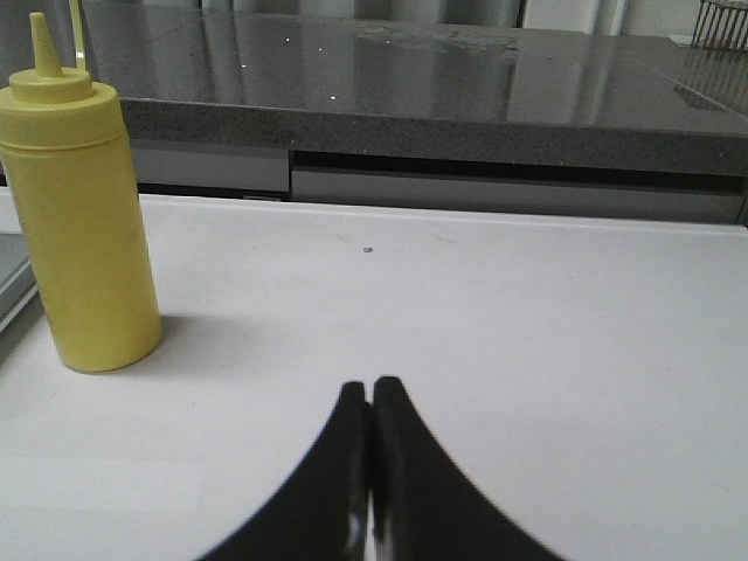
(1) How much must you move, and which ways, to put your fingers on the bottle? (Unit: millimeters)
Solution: left by 155 mm / up by 22 mm / forward by 189 mm
